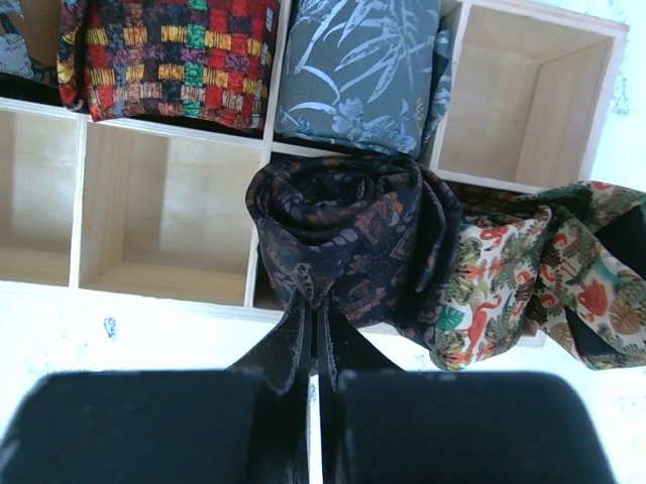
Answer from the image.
[INFO] L/R offset to the fabric at (167, 57): 52 mm left.
[INFO] axial distance tip to the fabric at (167, 57): 60 mm.
